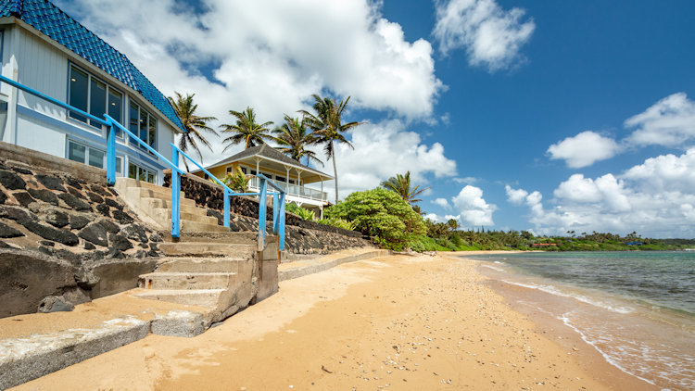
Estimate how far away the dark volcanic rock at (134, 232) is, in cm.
452.7
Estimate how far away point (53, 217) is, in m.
3.576
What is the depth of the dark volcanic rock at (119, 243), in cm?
410.9
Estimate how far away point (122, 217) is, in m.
4.652
